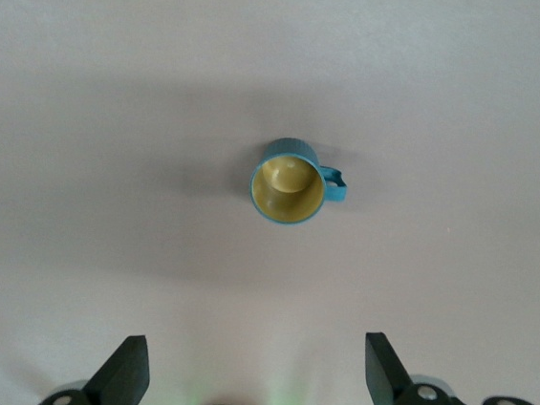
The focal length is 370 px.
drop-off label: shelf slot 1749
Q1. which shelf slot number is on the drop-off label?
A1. the label says slot 1749.

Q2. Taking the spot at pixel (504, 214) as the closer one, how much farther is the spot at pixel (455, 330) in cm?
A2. 7.4

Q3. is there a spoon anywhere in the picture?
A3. no, there's no spoon in view.

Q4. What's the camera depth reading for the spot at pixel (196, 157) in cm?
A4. 49.3

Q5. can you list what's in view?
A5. a mug, two black gripper fingers, a pale surface

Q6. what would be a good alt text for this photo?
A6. a blue mug with a yellow inside sits on a pale surface in front of a black robot gripper.

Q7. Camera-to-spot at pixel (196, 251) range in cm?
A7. 54.6

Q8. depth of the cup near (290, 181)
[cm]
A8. 48.8

